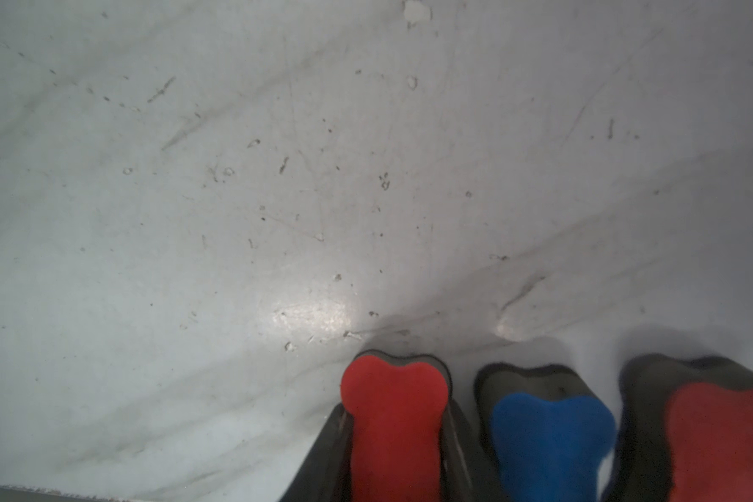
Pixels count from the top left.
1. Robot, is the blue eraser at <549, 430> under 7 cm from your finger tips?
yes
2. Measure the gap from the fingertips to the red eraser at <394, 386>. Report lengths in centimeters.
1.5 cm
